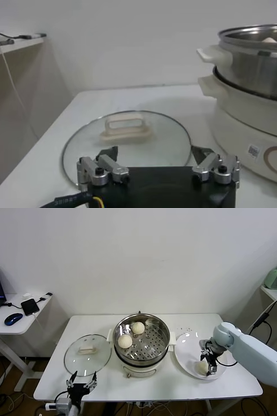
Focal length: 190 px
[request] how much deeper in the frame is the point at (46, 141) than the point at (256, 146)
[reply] approx. 0.18 meters
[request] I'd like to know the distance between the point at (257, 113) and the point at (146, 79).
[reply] approx. 0.48 meters
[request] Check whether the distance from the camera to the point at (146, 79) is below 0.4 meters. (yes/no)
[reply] no
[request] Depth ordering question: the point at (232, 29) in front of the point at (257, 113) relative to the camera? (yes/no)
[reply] no
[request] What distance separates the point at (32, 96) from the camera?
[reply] approx. 0.77 meters
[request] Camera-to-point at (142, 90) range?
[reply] approx. 0.69 meters
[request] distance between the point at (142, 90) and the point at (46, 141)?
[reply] approx. 0.36 meters
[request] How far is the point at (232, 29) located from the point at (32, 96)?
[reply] approx. 0.75 meters
